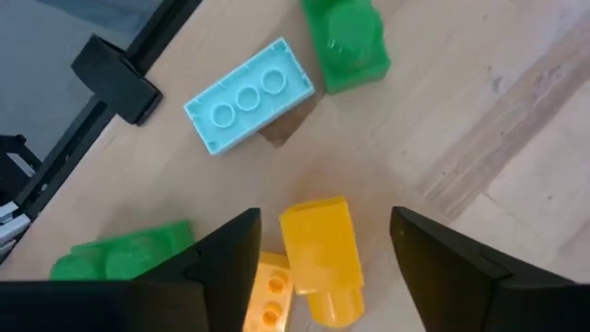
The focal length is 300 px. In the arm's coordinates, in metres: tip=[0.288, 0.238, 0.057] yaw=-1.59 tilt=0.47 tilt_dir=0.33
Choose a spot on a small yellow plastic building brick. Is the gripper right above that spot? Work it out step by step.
Small yellow plastic building brick: at (316, 222)
Where the gripper would land: (328, 215)
Offset right in the image ≈ -0.006 m
Offset up in the image ≈ -0.003 m
Image right, in the arm's axes = (cos(yaw), sin(yaw)) = (cos(-1.59), sin(-1.59)) = (-0.019, -1.000)
Image up, in the arm's axes = (-sin(yaw), cos(yaw)) = (1.000, -0.019)
Move = offset right × image right + offset up × image up = -0.006 × (-0.019, -1.000) + (-0.003) × (1.000, -0.019) = (-0.003, 0.006) m
New position = tip + move = (0.288, 0.238) + (-0.003, 0.006) = (0.285, 0.244) m
Distance to move = √((-0.003)² + 0.006²) = 0.007 m
Lined up (within 0.02 m)? 0.007 < 0.02, so yes
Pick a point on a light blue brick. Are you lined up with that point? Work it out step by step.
Light blue brick: at (267, 86)
Where the gripper would land: (328, 215)
Offset right in the image ≈ -0.033 m
Offset up in the image ≈ 0.065 m
Image right, in the arm's axes = (cos(yaw), sin(yaw)) = (cos(-1.59), sin(-1.59)) = (-0.019, -1.000)
Image up, in the arm's axes = (-sin(yaw), cos(yaw)) = (1.000, -0.019)
Move = offset right × image right + offset up × image up = -0.033 × (-0.019, -1.000) + 0.065 × (1.000, -0.019) = (0.066, 0.032) m
New position = tip + move = (0.288, 0.238) + (0.066, 0.032) = (0.354, 0.270) m
Distance to move = √(0.066² + 0.032²) = 0.073 m
Lined up (within 0.02 m)? 0.073 ≥ 0.02, so no
